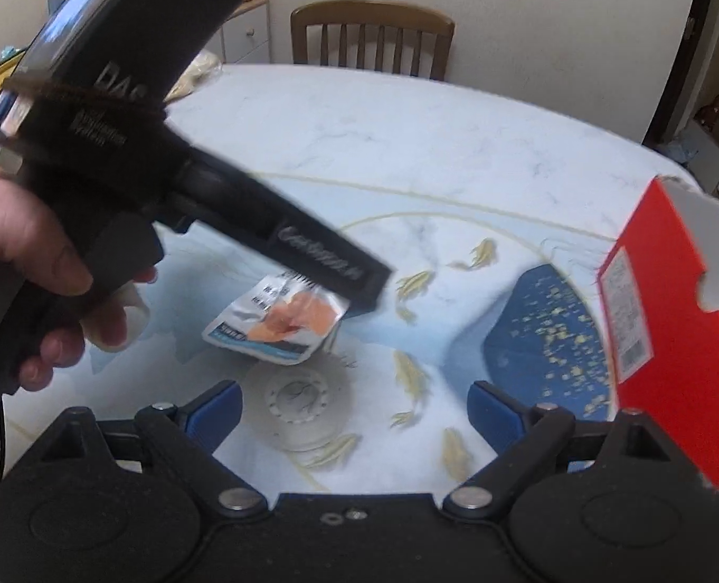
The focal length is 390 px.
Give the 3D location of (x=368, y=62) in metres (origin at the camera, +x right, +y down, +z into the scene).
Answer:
(0.030, -0.703, 1.066)

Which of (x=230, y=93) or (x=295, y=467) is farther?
(x=230, y=93)

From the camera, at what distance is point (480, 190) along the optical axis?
1.188ft

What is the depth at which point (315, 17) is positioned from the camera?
90.7 centimetres

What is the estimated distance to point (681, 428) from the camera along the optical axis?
0.527 ft

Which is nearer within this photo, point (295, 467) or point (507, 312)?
point (295, 467)

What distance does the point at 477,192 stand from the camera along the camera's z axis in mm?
360

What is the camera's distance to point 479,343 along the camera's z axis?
0.831ft

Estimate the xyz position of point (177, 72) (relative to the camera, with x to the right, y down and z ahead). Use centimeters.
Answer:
(-5.5, -6.6, 9.7)

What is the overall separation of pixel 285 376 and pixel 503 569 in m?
0.200

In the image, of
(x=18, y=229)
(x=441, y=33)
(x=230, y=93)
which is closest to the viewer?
(x=18, y=229)

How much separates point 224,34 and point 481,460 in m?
1.062

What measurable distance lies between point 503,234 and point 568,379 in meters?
0.141

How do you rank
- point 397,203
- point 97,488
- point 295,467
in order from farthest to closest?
point 397,203, point 295,467, point 97,488

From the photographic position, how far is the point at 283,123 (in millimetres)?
427

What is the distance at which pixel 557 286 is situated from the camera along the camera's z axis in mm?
291

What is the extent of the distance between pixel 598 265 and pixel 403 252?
0.593ft

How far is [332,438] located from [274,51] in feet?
4.255

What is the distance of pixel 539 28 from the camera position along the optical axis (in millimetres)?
893

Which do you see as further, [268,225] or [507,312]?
[507,312]

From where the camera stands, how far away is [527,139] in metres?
0.443

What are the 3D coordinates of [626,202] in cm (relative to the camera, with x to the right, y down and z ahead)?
(31.6, -10.6, 38.2)

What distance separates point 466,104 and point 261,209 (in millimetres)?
474
